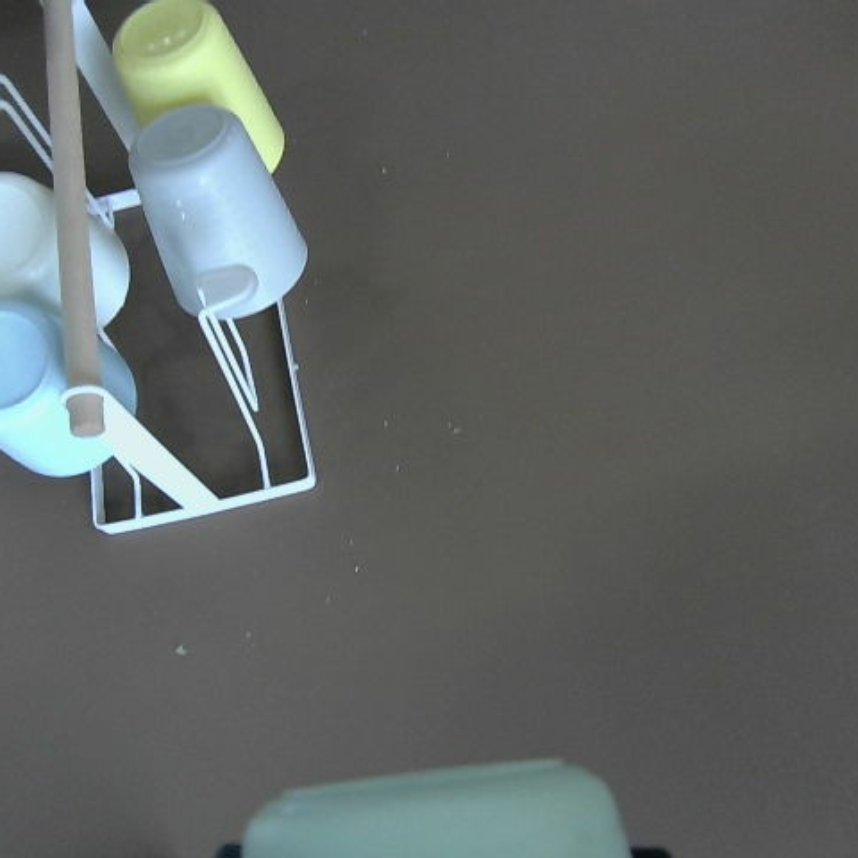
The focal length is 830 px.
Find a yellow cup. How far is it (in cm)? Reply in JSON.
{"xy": [179, 58], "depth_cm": 40.1}
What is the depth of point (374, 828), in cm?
12.3
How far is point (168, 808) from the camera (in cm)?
44.0
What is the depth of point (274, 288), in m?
0.428
